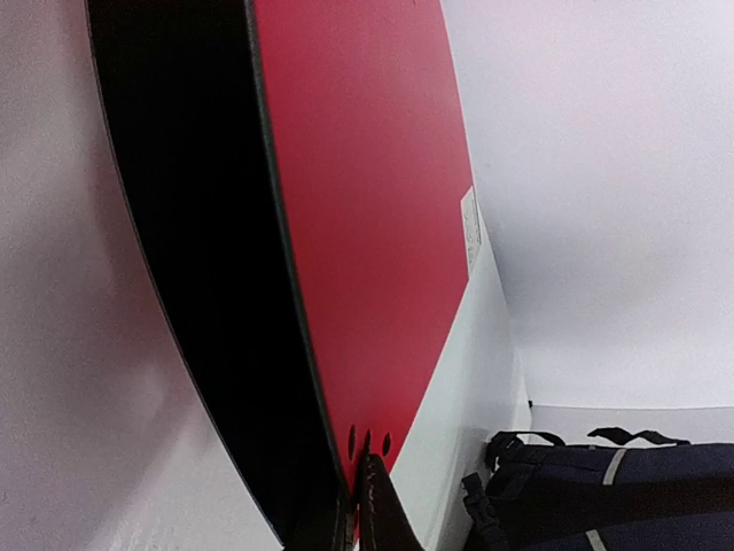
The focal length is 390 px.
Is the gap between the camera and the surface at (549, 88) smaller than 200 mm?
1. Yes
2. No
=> 2
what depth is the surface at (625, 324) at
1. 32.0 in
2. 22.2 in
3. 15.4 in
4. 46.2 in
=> 2
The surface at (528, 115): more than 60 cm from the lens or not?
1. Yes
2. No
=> 2
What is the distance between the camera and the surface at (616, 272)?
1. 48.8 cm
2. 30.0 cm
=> 1
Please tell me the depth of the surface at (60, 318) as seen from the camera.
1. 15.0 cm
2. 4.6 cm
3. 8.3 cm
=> 3
